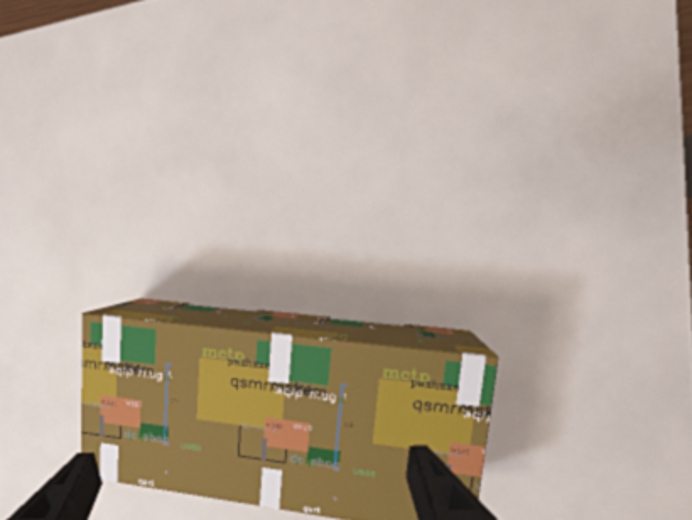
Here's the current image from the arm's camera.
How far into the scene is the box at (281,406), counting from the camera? About 270 mm from the camera.
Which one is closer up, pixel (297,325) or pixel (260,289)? Pixel (297,325) is nearer the lens.
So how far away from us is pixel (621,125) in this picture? Looks like 335 mm.
